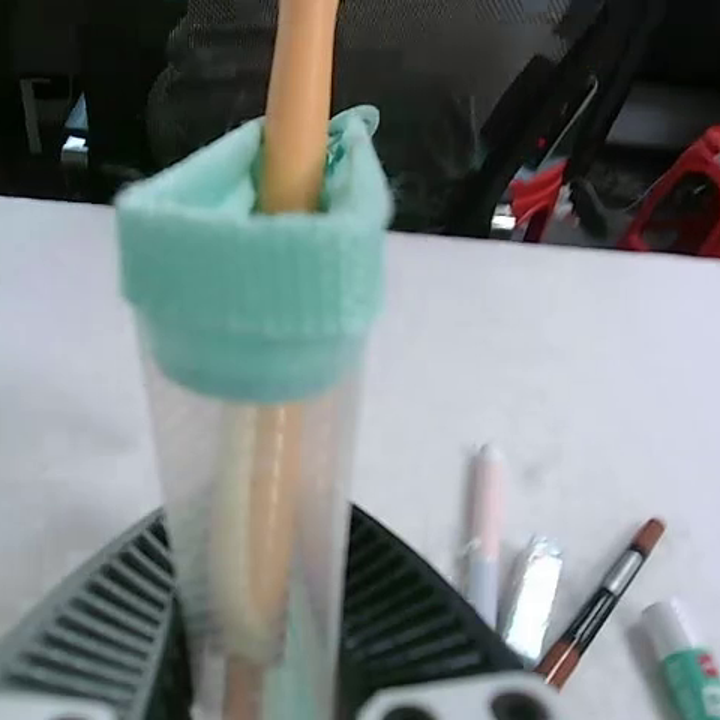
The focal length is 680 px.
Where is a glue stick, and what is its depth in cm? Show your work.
Location: (689, 660)
Opposite edges: (665, 676), (711, 654)
Size in pixels = √((711 - 665)² + (676 - 654)²) = 51 px
Real size ≈ 2.0 cm
Depth = focal length × real size / size in pixels = 680 × 2.0 / 51 = 26.7 cm
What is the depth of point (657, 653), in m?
0.283
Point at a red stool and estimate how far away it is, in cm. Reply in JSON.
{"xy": [704, 186], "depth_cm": 126.7}
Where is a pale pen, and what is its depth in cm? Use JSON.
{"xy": [486, 512], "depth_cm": 32.1}
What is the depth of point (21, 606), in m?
0.264
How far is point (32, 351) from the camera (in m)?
0.359
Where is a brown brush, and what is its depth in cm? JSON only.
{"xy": [606, 593], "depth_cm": 29.4}
